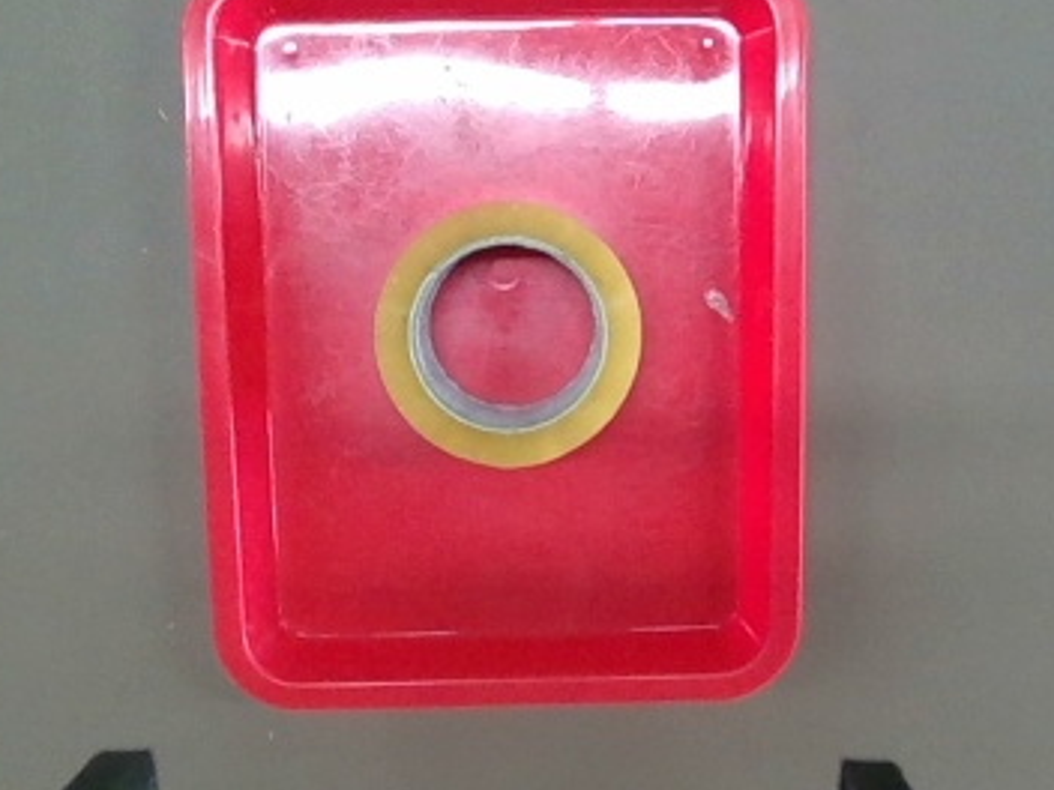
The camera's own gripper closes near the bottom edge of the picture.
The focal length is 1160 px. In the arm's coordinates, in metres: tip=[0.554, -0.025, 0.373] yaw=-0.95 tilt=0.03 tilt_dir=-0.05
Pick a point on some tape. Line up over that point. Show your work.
Tape: at (495, 435)
Spot straight below the gripper: (538, 437)
Offset right in the image ≈ -0.019 m
Offset up in the image ≈ 0.001 m
Image right, in the arm's axes = (cos(yaw), sin(yaw)) = (cos(-0.95), sin(-0.95)) = (0.582, -0.813)
Image up, in the arm's axes = (-sin(yaw), cos(yaw)) = (0.813, 0.582)
Move = offset right * image right + offset up * image up = -0.019 * (0.582, -0.813) + 0.001 * (0.813, 0.582) = (-0.010, 0.016) m
Goal = tip + move = (0.554, -0.025) + (-0.010, 0.016) = (0.544, -0.009) m
Distance to move = sqrt((-0.010)^2 + 0.016^2) = 0.019 m
Lined up before moving (within 0.02 m)? 0.019 < 0.02, so yes
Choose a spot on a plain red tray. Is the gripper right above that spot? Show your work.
Plain red tray: at (375, 91)
Spot straight below the gripper: (538, 437)
Offset right in the image ≈ -0.071 m
Offset up in the image ≈ 0.150 m
Image right, in the arm's axes = (cos(yaw), sin(yaw)) = (cos(-0.95), sin(-0.95)) = (0.582, -0.813)
Image up, in the arm's axes = (-sin(yaw), cos(yaw)) = (0.813, 0.582)
Move = offset right * image right + offset up * image up = -0.071 * (0.582, -0.813) + 0.150 * (0.813, 0.582) = (0.081, 0.145) m
Goal = tip + move = (0.554, -0.025) + (0.081, 0.145) = (0.635, 0.120) m
Distance to move = sqrt(0.081^2 + 0.145^2) = 0.166 m
Lined up (within 0.02 m)? 0.166 >= 0.02, so no
